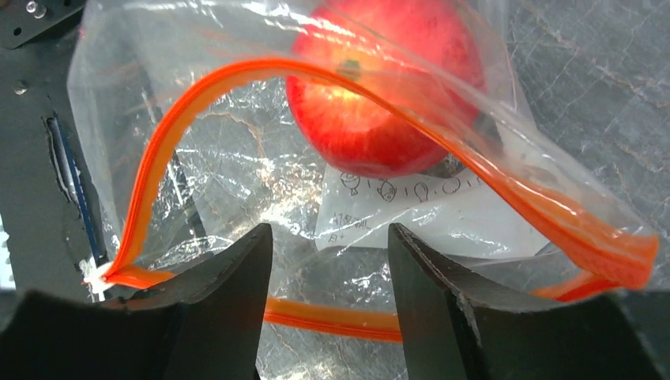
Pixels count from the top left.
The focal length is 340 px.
compared to the orange zip strip located at column 585, row 243, the red apple located at column 366, row 142 is more to the left in this shot.
from the camera's view, the white label located at column 452, row 210 is, relative to the orange zip strip located at column 585, row 243, on the left.
The vertical direction in the picture that takes the orange zip strip located at column 585, row 243 to the red apple located at column 366, row 142 is up.
Looking at the image, the white label located at column 452, row 210 is positioned relative to the red apple located at column 366, row 142 in this vertical direction: down.
